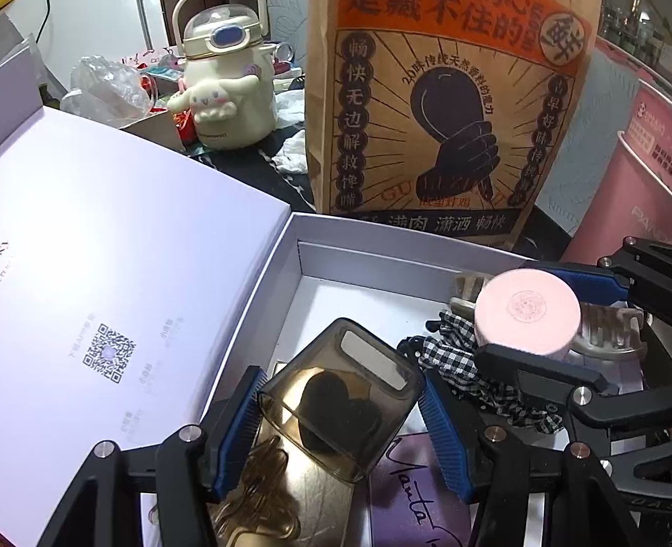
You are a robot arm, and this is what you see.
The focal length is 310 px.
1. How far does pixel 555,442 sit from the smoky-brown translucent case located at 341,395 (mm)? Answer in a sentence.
Pixel 555,442 lies at a distance from the smoky-brown translucent case located at 341,395 of about 155 millimetres.
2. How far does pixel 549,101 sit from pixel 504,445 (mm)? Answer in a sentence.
Pixel 549,101 lies at a distance from pixel 504,445 of about 171 millimetres.
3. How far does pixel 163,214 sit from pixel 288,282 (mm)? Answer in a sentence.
Pixel 163,214 lies at a distance from pixel 288,282 of about 82 millimetres.
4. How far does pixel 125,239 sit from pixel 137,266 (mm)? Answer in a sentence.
Pixel 125,239 lies at a distance from pixel 137,266 of about 16 millimetres.
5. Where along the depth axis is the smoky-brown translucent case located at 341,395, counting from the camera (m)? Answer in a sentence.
Looking through the camera, the smoky-brown translucent case located at 341,395 is about 0.09 metres away.
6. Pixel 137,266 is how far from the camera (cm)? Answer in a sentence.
The camera sees pixel 137,266 at a depth of 12 centimetres.
